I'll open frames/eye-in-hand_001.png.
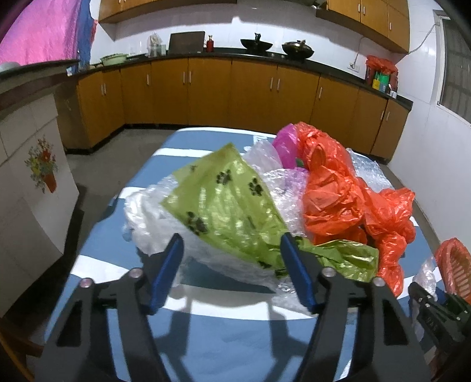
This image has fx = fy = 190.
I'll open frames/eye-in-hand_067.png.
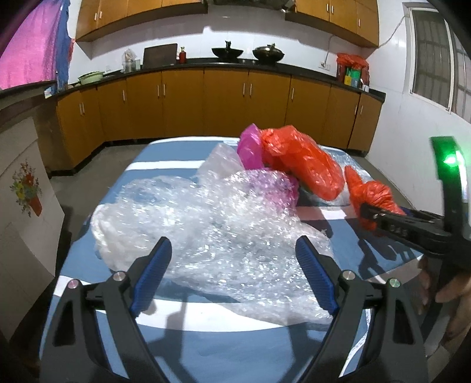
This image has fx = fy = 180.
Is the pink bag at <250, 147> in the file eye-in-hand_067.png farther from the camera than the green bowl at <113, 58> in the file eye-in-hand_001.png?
no
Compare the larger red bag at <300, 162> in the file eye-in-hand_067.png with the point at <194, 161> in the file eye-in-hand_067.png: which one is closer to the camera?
larger red bag at <300, 162> in the file eye-in-hand_067.png
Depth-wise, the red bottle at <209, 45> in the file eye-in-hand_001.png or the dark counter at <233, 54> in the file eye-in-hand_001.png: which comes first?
dark counter
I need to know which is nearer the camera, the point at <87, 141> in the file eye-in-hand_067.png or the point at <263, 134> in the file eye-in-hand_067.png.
point at <263, 134> in the file eye-in-hand_067.png
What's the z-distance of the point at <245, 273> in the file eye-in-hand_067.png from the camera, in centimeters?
15.1
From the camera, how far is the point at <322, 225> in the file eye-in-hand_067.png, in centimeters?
21.7
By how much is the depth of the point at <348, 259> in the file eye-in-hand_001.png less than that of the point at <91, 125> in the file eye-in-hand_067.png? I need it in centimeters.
111.9
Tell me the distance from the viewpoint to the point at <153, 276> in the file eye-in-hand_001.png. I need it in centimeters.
6.9
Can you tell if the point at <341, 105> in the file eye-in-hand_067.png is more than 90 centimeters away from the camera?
yes
